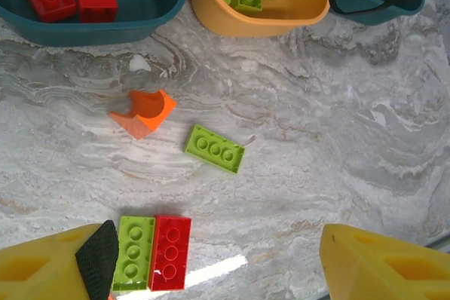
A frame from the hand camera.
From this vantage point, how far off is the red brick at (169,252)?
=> 26.9 cm.
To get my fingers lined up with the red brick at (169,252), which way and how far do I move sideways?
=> Left: 4.2 cm.
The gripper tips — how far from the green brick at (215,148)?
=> 22.4 cm.
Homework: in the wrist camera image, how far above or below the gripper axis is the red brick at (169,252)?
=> Down: 14.5 cm.
